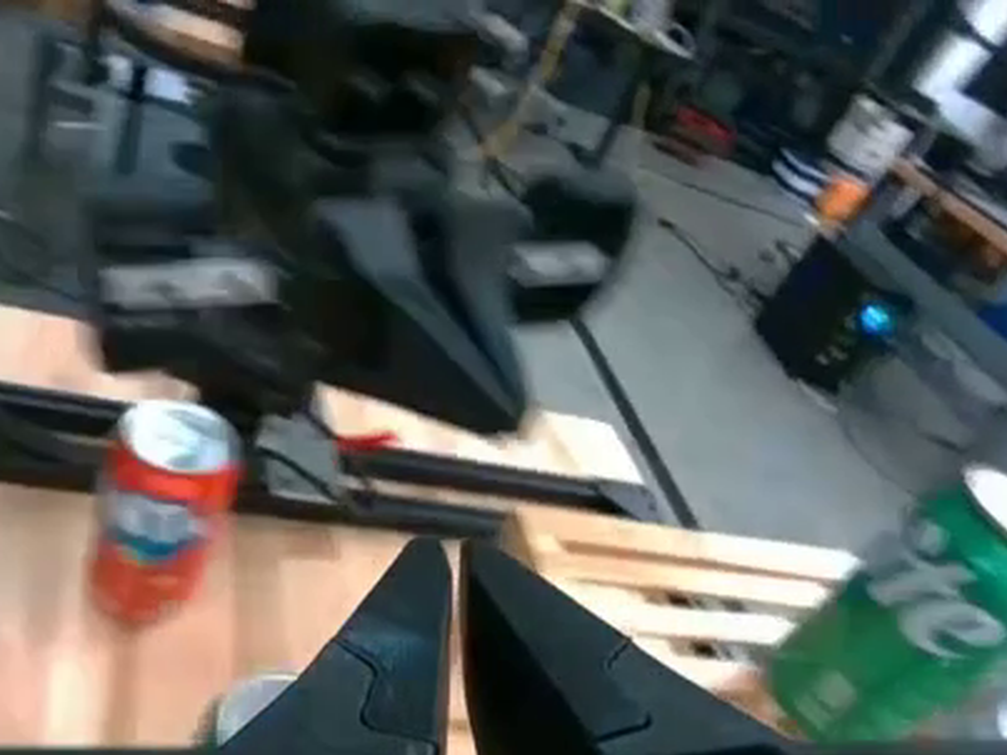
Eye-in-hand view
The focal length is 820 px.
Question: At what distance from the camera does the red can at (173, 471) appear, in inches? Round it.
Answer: 16 inches

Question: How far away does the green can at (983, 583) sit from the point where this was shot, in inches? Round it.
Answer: 11 inches

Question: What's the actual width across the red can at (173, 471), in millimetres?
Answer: 59 millimetres

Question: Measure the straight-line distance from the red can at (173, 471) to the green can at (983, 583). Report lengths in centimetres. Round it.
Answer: 33 centimetres

